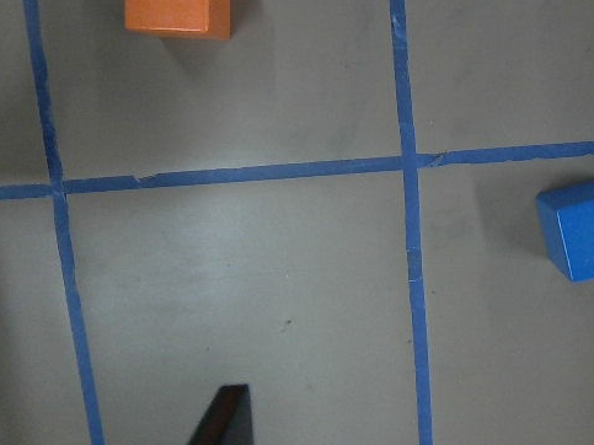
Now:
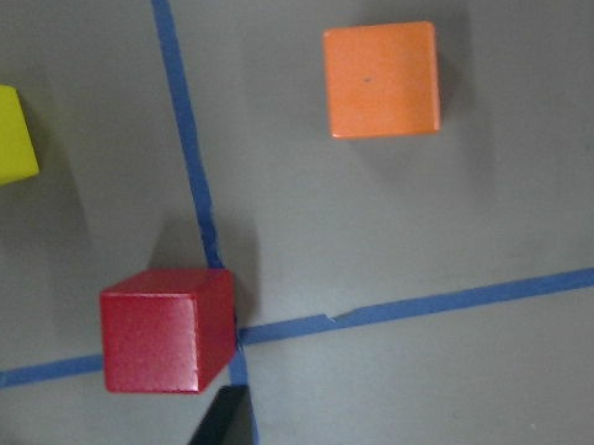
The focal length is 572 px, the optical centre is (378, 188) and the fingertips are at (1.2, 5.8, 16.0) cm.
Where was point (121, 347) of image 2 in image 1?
out of view
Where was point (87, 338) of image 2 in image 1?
out of view
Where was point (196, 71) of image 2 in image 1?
out of view
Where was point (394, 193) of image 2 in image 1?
[193, 85]
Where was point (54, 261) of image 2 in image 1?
out of view
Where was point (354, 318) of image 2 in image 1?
[156, 181]
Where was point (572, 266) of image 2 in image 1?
[327, 157]
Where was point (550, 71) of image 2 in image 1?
[323, 2]
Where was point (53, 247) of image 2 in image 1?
out of view
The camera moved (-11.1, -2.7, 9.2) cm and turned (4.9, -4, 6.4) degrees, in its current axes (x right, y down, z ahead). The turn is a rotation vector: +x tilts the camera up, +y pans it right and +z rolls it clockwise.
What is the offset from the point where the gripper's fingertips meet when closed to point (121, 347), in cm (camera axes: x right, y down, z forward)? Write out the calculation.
Same point in image 1: out of view, so can't triangulate
Depth by eye ≈ 27.3 cm
Right of the camera = (x − centre x) × depth / focal length = (121 − 378) × 27.3 / 572 = -12.3 cm
Down from the camera = (y − centre y) × depth / focal length = (347 − 188) × 27.3 / 572 = 7.6 cm
From the fingertips = (right, down, depth) − fingertips = (-12.3, 7.6, 27.3) − (1.2, 5.8, 16.0) = (-13.5, 1.8, 11.3) cm
Would closing now pinch that exact spot? no
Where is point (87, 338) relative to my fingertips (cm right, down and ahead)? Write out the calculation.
Same point in image 1: out of view, so can't triangulate
Depth by eye ≈ 32.3 cm
Right of the camera = (x − centre x) × depth / focal length = (87 − 378) × 32.3 / 572 = -16.4 cm
Down from the camera = (y − centre y) × depth / focal length = (338 − 188) × 32.3 / 572 = 8.5 cm
From the fingertips = (right, down, depth) − fingertips = (-16.4, 8.5, 32.3) − (1.2, 5.8, 16.0) = (-17.6, 2.7, 16.3) cm
Would closing now pinch that exact spot? no
